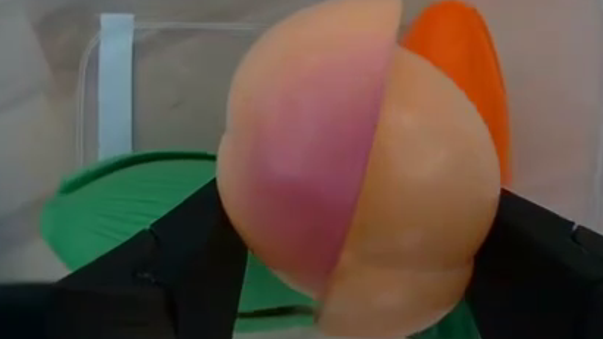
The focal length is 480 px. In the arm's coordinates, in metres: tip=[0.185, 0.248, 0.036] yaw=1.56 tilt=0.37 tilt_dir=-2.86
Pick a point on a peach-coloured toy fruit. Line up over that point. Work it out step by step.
Peach-coloured toy fruit: at (344, 150)
Spot straight below the gripper: (347, 194)
Gap right in the picture: about 0.000 m
Gap up in the picture: about 0.012 m
Picture right, in the arm's axes = (cos(yaw), sin(yaw)) = (cos(1.56), sin(1.56)) = (0.011, 1.000)
Picture up, in the arm's axes = (-sin(yaw), cos(yaw)) = (-1.000, 0.011)
Move = gap right * picture right + gap up * picture up = 0.000 * (0.011, 1.000) + 0.012 * (-1.000, 0.011) = (-0.012, 0.000) m
Target = tip + move = (0.185, 0.248) + (-0.012, 0.000) = (0.173, 0.248) m
Length of the move = sqrt((-0.012)^2 + 0.000^2) = 0.012 m
Already lined up (within 0.02 m)? 0.012 < 0.02, so yes
